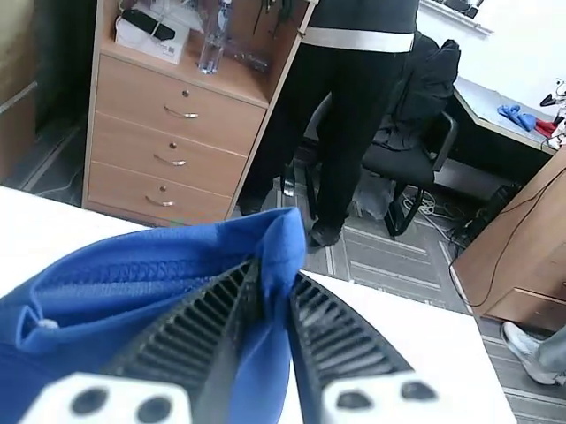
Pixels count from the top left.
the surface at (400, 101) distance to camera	196 cm
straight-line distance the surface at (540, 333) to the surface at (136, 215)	191 cm
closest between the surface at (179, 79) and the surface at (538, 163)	The surface at (179, 79)
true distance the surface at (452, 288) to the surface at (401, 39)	117 cm
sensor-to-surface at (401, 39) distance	127 cm
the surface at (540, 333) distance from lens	192 cm
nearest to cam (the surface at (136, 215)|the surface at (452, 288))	The surface at (136, 215)
